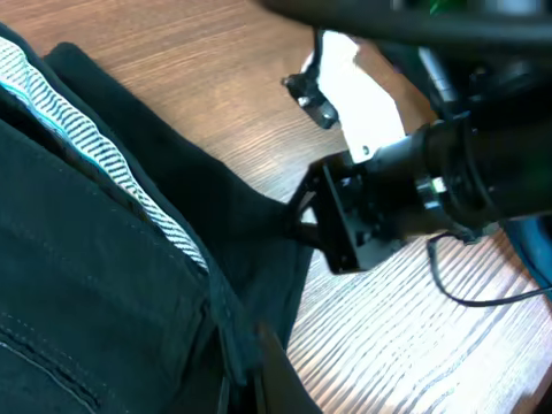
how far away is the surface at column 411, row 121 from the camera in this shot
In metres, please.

0.438 metres.

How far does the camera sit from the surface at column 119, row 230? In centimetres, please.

About 20.1 centimetres.

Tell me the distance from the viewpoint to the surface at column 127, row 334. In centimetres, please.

It's 19.4 centimetres away.

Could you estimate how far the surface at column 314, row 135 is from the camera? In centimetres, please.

I'd estimate 37.7 centimetres.

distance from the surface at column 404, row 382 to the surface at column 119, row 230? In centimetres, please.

It comes to 28.6 centimetres.

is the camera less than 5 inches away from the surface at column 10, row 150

No

